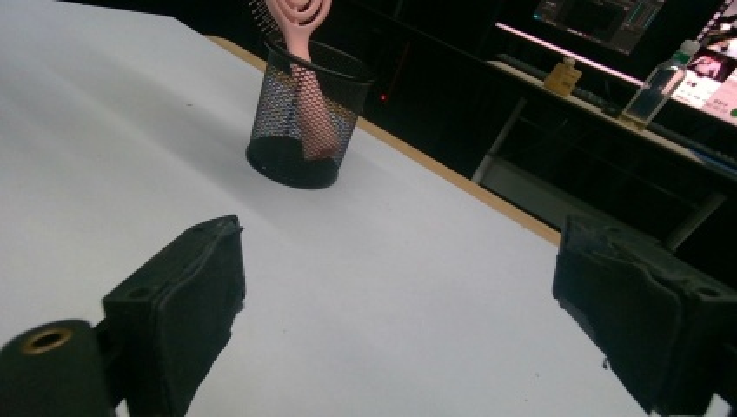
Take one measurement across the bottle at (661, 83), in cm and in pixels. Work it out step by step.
Actual size ≈ 7.7 cm
Edge pixels: (649, 74), (671, 91)
Size in the image = sqrt((671 - 649)^2 + (91 - 74)^2) = 28 px
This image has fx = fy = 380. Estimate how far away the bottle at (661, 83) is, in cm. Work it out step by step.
Depth = focal length * actual size / size in the image = 380 * 7.7 / 28 = 104.5 cm
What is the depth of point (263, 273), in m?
0.221
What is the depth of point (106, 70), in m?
0.361
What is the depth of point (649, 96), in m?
1.095
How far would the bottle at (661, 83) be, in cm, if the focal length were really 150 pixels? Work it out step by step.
Depth = focal length * actual size / size in the image = 150 * 7.7 / 28 = 41.2 cm
